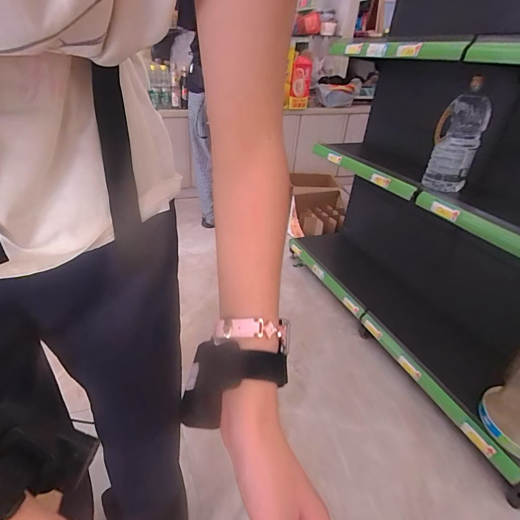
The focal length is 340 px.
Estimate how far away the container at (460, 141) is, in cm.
97.5
